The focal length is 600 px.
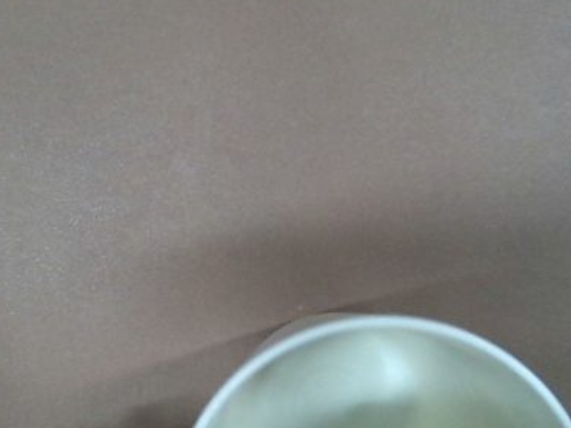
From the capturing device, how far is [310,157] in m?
0.190

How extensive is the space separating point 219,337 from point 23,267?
0.067 metres

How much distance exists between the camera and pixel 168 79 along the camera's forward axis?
0.620ft

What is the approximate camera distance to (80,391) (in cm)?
18.3

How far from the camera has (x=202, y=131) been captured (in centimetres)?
18.9

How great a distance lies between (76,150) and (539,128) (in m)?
0.145

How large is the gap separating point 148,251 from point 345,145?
70mm

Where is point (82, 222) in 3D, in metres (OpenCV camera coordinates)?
(-0.065, 0.003, 0.186)

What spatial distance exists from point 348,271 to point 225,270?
0.127 feet

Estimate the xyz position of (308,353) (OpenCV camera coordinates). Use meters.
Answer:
(0.007, 0.044, 0.185)

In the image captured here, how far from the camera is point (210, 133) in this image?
18.9cm

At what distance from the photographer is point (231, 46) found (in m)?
0.190

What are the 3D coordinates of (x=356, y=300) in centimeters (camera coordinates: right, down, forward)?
(2.2, 2.7, 18.8)

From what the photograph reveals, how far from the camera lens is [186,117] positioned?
0.189 meters

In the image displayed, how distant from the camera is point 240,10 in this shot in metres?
0.191

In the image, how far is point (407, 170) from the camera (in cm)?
19.1

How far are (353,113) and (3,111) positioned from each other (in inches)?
4.36
